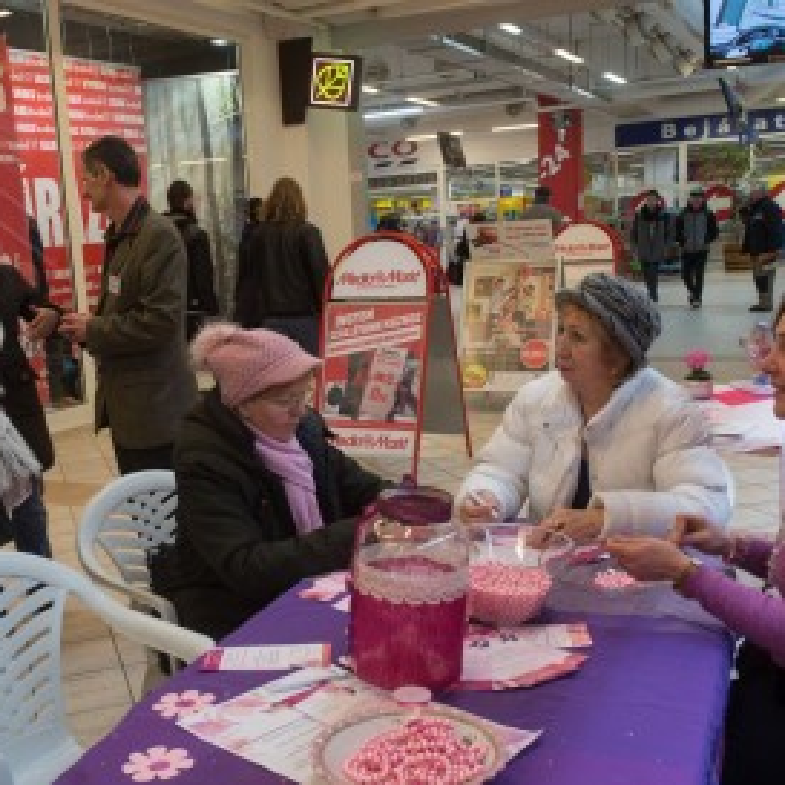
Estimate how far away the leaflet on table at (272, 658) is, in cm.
149.0
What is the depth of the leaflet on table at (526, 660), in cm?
145.4
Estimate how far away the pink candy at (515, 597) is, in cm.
155.7
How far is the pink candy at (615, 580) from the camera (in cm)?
174.8
